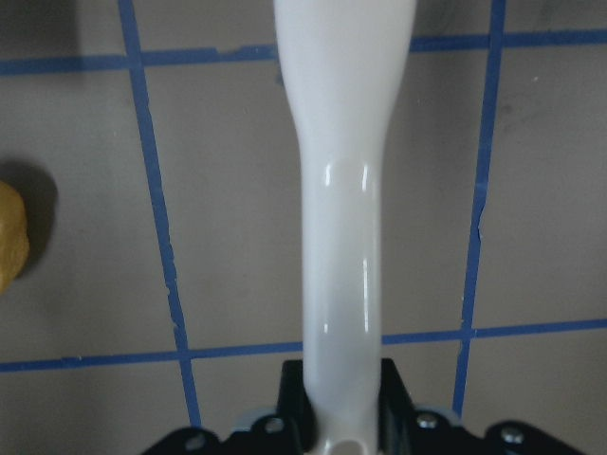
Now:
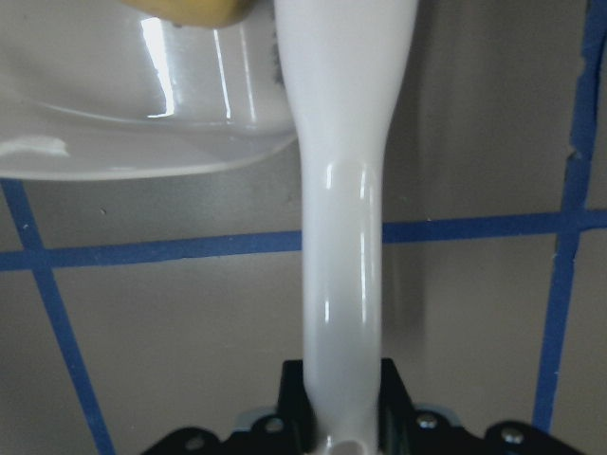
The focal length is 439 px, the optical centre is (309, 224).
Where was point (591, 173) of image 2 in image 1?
[187, 335]
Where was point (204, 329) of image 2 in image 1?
[2, 410]
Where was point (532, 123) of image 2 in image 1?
[152, 314]
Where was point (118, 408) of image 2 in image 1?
out of view
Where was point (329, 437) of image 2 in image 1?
moved
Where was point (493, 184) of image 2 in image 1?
[140, 340]
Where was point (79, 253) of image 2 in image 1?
out of view
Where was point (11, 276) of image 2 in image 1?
out of view
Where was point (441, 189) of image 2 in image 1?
[115, 342]
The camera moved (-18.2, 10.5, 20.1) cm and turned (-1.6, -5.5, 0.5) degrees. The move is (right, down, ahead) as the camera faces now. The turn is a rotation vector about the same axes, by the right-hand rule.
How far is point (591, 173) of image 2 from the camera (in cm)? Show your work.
In image 1: (187, 335)
Lens distortion: small
Corrected for the turn = (187, 335) rotated by (1.6, 5.5, -0.5) degrees = (233, 321)
Disparity in x = 233 − 591 = -358 px
Pixels from centre = 233 − 309 = -76 px
Depth = (focal length × move right − pixels from centre × move ahead) / disparity = (439 × (-18.2) − (-76) × 20.1) / (-358) = (-7989.8 − (-1527.6)) / (-358) = -6462.2 / (-358) = 18.1 cm
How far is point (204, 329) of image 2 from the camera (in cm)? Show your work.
In image 1: (2, 410)
Lens distortion: small
Corrected for the turn = (2, 410) rotated by (1.6, 5.5, -0.5) degrees = (65, 388)
Disparity in x = 65 − 204 = -139 px
Pixels from centre = 65 − 309 = -244 px
Depth = (focal length × move right − pixels from centre × move ahead) / disparity = (439 × (-18.2) − (-244) × 20.1) / (-139) = (-7989.8 − (-4904.4)) / (-139) = -3085.4 / (-139) = 22.2 cm
